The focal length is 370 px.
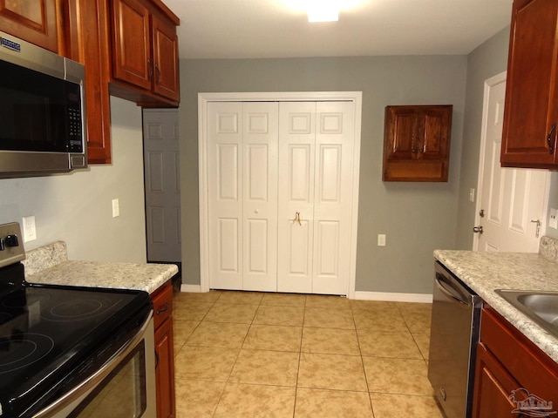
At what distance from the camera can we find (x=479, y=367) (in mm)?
1609

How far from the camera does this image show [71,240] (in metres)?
2.04

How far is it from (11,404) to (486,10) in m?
3.08

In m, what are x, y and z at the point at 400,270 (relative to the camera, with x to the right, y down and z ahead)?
(1.24, 0.63, 3.78)

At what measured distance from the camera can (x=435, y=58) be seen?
3465 millimetres

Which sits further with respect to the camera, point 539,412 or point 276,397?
point 276,397

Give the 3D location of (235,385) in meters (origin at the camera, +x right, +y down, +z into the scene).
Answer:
(-0.28, 1.13, 2.38)

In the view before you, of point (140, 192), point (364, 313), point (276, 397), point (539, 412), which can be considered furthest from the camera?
point (364, 313)

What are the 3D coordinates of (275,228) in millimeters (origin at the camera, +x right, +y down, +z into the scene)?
(-32, 204, 3877)

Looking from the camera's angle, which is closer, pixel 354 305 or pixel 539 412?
pixel 539 412

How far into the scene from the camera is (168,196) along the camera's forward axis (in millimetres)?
4840

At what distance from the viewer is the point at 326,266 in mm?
3879

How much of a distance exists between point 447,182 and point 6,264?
3473 mm

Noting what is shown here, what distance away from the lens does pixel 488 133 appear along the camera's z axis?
2.97m

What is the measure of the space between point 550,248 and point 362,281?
6.40 ft

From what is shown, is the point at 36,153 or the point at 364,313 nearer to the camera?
the point at 36,153

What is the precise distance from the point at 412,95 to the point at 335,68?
0.78 meters

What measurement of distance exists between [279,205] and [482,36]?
2268 mm

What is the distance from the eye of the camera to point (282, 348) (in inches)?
112

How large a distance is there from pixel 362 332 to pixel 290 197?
1.46 metres

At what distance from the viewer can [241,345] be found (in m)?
2.89

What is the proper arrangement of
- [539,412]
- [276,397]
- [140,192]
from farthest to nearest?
[140,192], [276,397], [539,412]

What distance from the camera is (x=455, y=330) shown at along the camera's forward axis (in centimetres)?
181
